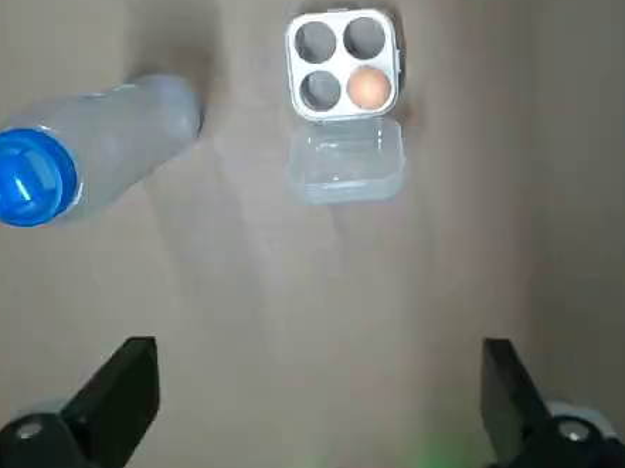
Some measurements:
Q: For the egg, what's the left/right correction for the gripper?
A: Right by 1.9 cm
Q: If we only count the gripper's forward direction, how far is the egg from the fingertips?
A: 36.6 cm
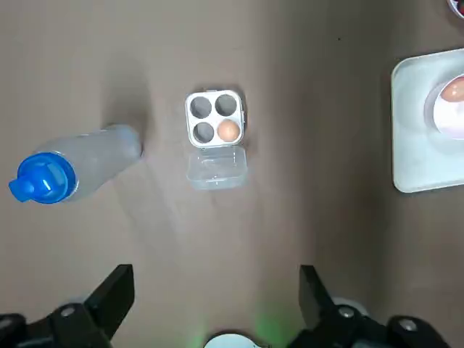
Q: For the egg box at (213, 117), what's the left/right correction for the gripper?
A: Left by 3.5 cm
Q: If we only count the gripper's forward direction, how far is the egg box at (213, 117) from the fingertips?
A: 38.3 cm
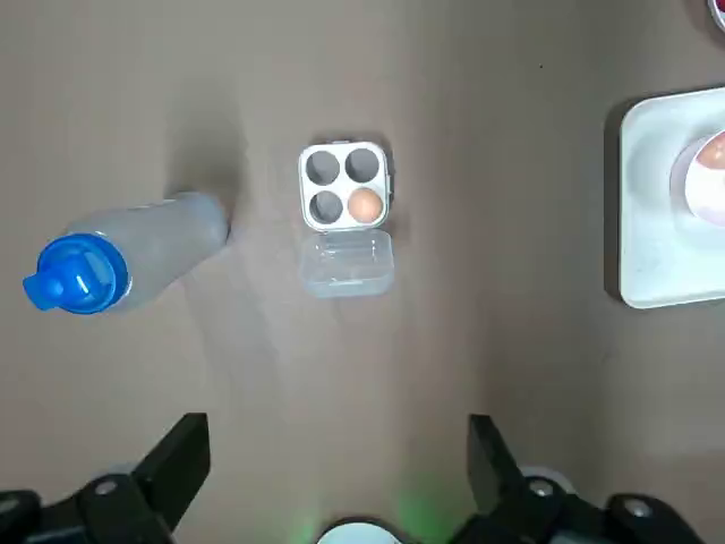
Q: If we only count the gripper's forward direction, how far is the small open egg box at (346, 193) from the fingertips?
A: 38.3 cm
